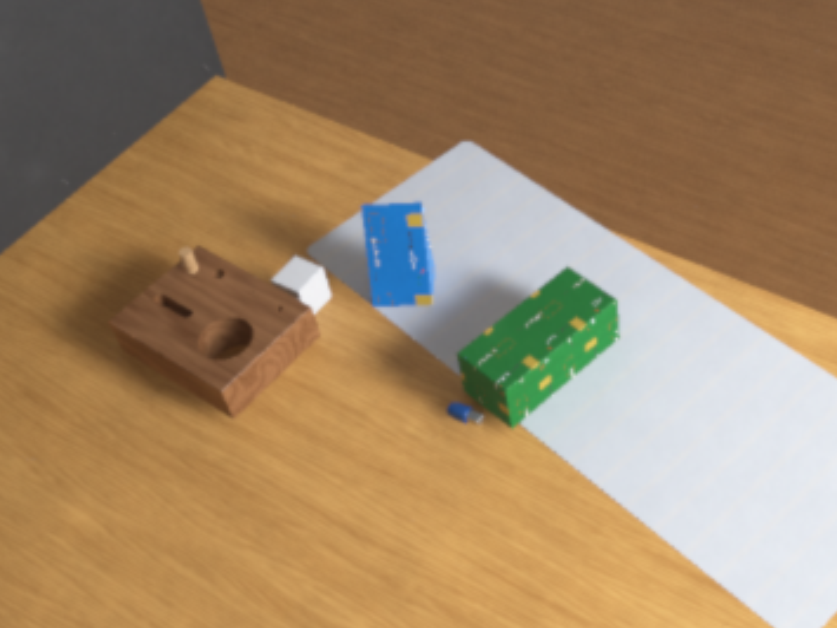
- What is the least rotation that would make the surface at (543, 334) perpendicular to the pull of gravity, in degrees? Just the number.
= 0
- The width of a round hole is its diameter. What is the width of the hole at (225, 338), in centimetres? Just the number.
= 4.8
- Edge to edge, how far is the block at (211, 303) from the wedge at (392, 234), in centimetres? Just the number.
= 5.3
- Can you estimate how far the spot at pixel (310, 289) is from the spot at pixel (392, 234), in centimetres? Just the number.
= 8.8
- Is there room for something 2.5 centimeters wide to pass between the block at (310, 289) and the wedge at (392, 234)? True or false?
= true
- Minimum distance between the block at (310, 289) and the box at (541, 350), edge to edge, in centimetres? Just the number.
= 16.9
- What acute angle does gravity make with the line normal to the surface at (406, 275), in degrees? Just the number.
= 64
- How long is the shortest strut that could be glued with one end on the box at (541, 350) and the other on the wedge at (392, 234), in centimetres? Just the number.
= 9.4
